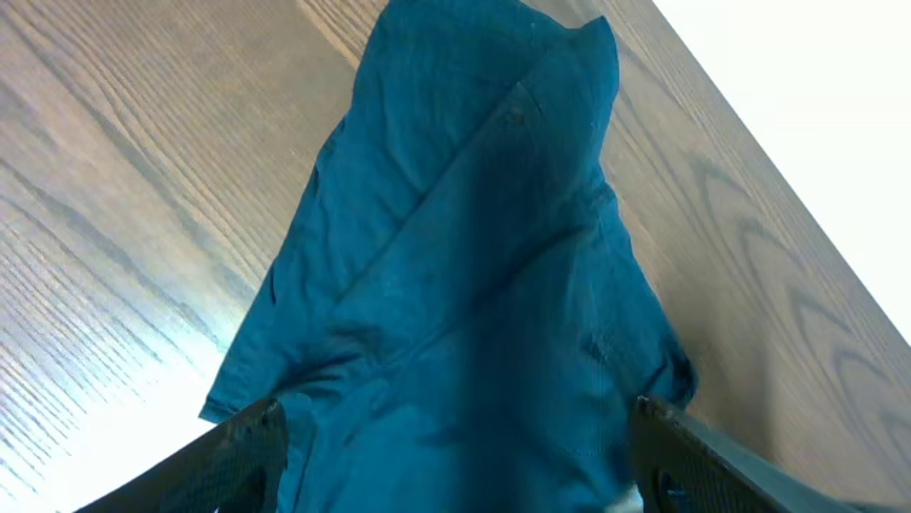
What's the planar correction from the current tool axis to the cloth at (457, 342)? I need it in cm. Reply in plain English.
In the tool frame, pointing the fingers straight at the cloth at (457, 342) calls for a shift of 0.1 centimeters to the left and 17.9 centimeters down.
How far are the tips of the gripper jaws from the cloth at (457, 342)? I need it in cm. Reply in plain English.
Measured from the fingertips, the cloth at (457, 342) is 32.2 centimeters away.
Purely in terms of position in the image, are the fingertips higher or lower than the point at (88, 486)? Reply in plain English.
The fingertips are higher in the image.
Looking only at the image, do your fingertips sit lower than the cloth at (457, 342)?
Yes.
